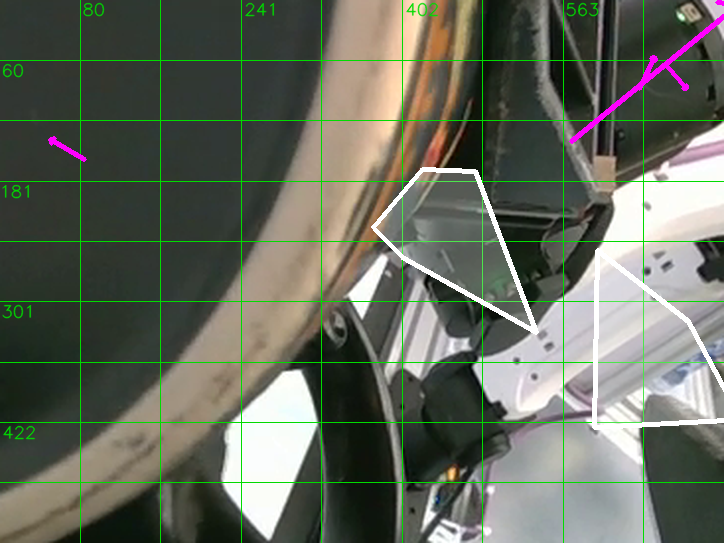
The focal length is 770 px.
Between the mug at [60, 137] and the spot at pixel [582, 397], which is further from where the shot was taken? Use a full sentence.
In terms of distance to the camera, between the spot at pixel [582, 397] and the mug at [60, 137] the larger belongs to the spot at pixel [582, 397].
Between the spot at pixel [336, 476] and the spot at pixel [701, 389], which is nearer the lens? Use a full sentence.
In the comparison between the spot at pixel [701, 389] and the spot at pixel [336, 476], the closer to the camera is the spot at pixel [336, 476].
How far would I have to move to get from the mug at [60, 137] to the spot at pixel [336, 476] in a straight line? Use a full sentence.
The distance of the mug at [60, 137] from the spot at pixel [336, 476] is about 3.4 inches.
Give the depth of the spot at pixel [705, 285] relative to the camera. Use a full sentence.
In camera coordinates, the spot at pixel [705, 285] has a depth of 19.2 inches.
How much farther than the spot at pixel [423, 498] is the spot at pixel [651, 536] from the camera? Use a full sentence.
The camera's distance to the spot at pixel [651, 536] is greater than its distance to the spot at pixel [423, 498] by 8.4 inches.
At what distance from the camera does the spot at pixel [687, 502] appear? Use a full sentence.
From where the picture was taken, the spot at pixel [687, 502] is about 4.4 inches away.
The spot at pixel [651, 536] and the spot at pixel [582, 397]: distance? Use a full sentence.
The distance from the spot at pixel [651, 536] to the spot at pixel [582, 397] is 7.5 inches.
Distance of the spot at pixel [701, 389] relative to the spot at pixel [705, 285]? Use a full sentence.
In the real scene, the spot at pixel [705, 285] and the spot at pixel [701, 389] are separated by 33.3 inches, point to point.
